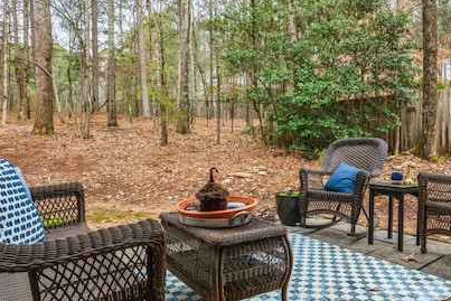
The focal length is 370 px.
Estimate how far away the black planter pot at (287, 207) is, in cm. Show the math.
Edge pixels: (287, 193), (287, 226)
True size ≈ 32.0 cm
Size in pixels = 226 - 193 = 33 px
Distance = focal length · true size / size in pixels = 370 · 32.0 / 33 = 358.8 cm
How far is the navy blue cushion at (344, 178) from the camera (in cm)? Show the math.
Edge pixels: (345, 162), (335, 192)
True size ≈ 29.2 cm
Size in pixels = √((345 - 335)² + (192 - 162)²) = 32 px
Distance = focal length · true size / size in pixels = 370 · 29.2 / 32 = 337.6 cm
